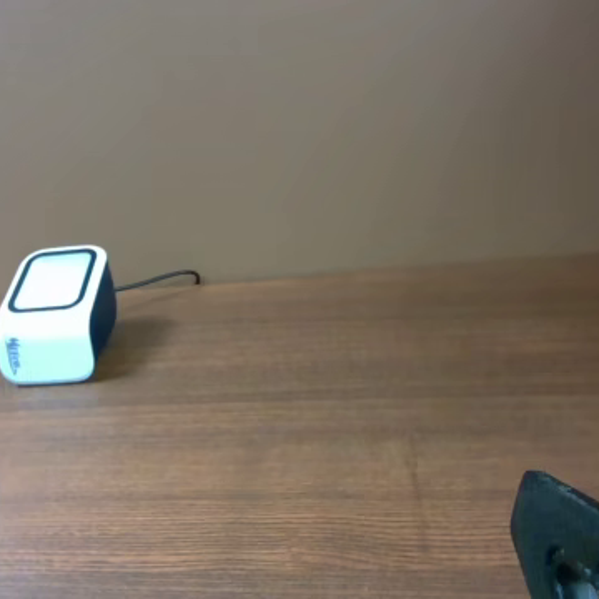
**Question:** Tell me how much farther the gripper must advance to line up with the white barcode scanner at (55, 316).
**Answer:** Around 344 millimeters to go.

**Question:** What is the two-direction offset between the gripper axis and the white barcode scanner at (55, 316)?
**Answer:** Move 173 millimeters left and 137 millimeters down.

